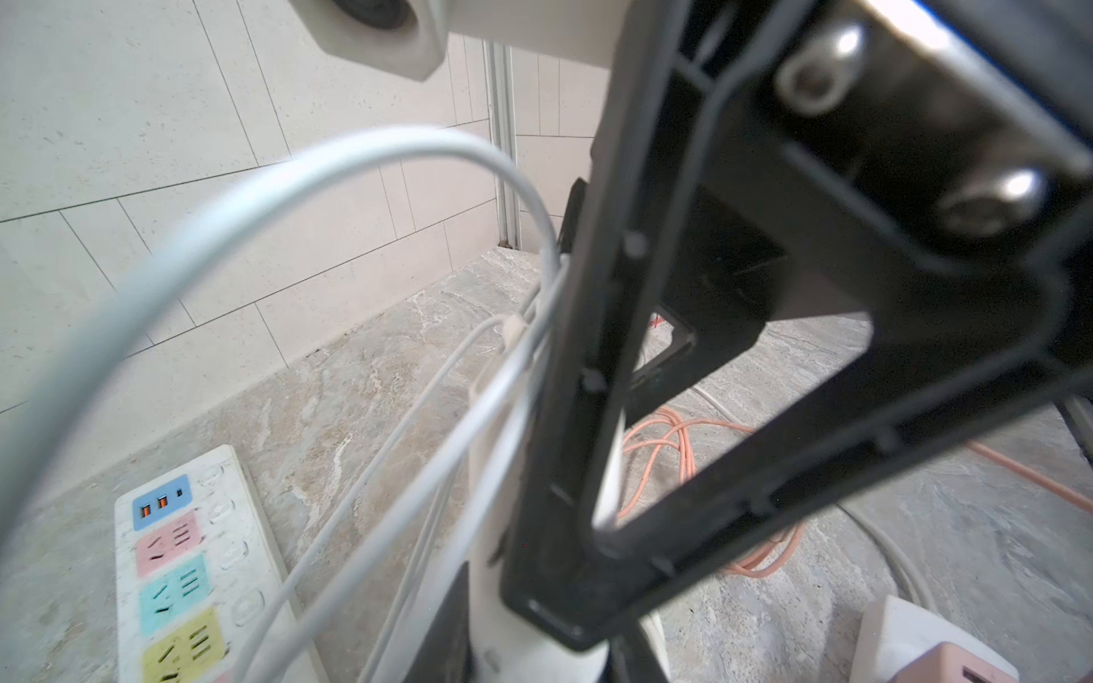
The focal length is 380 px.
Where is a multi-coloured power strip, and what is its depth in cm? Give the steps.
Position in the image: (199, 556)
Edges: (117, 566), (283, 562)
Apparent size = sqrt((283 - 117)^2 + (566 - 562)^2) = 166 px
Real size: about 10.8 cm
Distance from the camera = focal length * real size / apparent size = 380 * 10.8 / 166 = 24.7 cm
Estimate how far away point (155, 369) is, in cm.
38.8
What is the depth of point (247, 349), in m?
0.45
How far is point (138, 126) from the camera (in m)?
0.34
